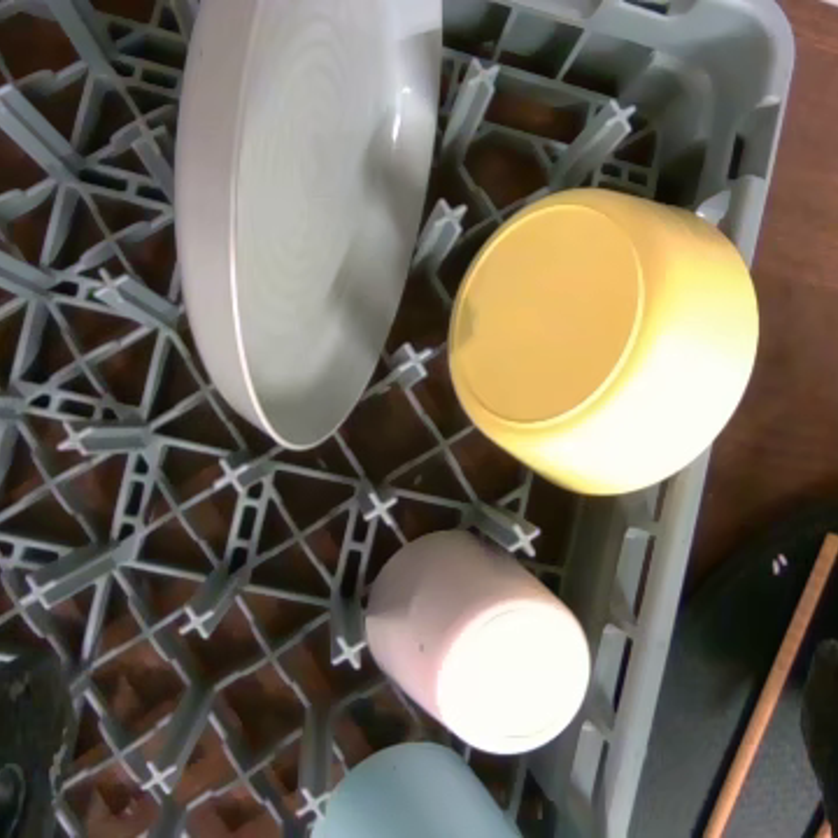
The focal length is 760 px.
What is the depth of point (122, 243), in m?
0.33
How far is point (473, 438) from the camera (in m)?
0.35
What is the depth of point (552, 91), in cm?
35.7
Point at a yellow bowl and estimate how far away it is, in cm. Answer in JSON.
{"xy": [606, 313], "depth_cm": 25.1}
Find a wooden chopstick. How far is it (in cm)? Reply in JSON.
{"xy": [818, 580], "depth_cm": 38.4}
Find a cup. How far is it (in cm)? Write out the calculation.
Location: (476, 638)
Endpoints: (422, 705), (534, 580)
Size in pixels = √((534 - 422)² + (705 - 580)²) = 168 px
Actual size ≈ 5.9 cm
Depth = focal length × actual size / size in pixels = 760 × 5.9 / 168 = 26.7 cm
